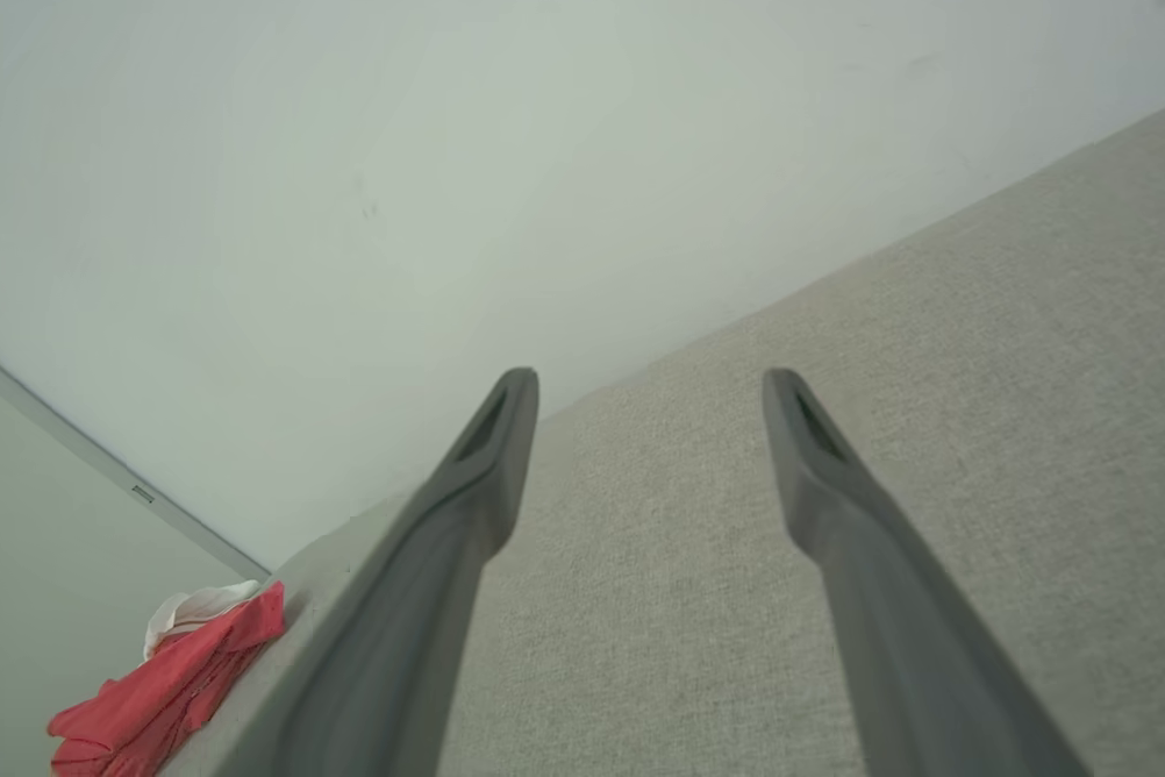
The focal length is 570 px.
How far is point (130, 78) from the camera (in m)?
0.586
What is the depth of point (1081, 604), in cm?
17.5
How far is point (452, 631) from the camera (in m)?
0.070
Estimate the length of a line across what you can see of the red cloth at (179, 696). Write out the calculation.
Physical size ~ 6.9 cm
Edge pixels: (154, 658), (200, 726)
Apparent size = sqrt((200 - 154)**2 + (726 - 658)**2) = 82 px
